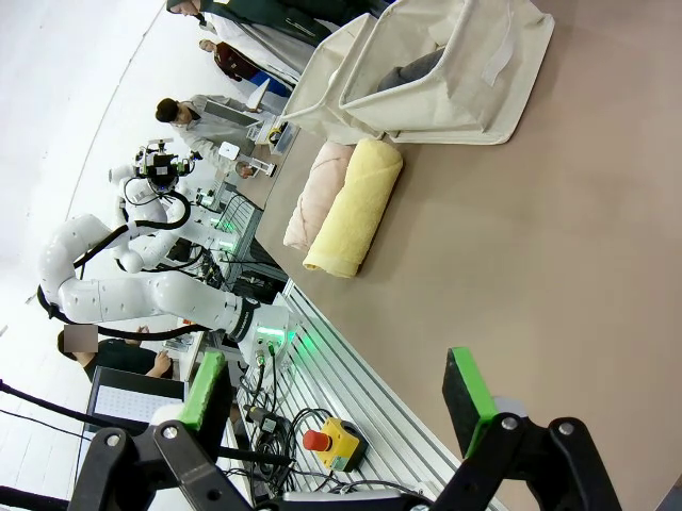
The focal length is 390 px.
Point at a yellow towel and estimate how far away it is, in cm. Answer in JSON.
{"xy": [339, 247], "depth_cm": 55.9}
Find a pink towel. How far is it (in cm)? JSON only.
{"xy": [327, 172], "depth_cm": 69.6}
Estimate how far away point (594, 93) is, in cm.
31.8
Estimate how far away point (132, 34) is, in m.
4.096
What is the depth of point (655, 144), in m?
0.248
